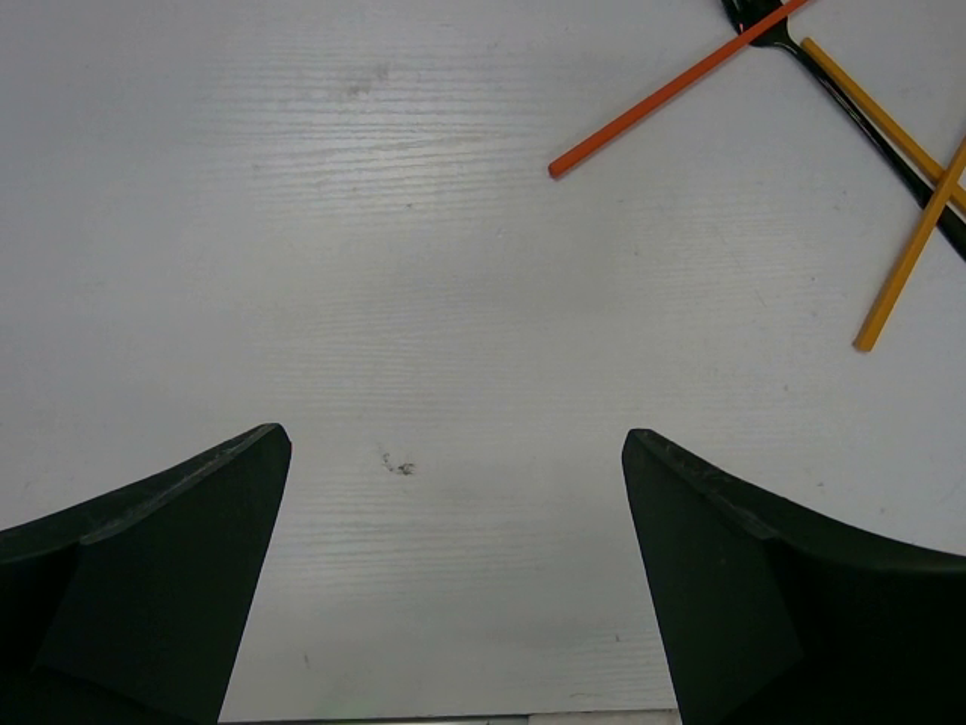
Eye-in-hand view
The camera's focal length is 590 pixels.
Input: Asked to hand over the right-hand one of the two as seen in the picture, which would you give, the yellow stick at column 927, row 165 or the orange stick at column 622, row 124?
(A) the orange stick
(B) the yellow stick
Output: B
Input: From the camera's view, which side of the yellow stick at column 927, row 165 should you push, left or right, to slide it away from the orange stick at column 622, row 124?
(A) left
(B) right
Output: A
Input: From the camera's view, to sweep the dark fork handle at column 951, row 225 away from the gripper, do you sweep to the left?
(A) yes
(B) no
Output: B
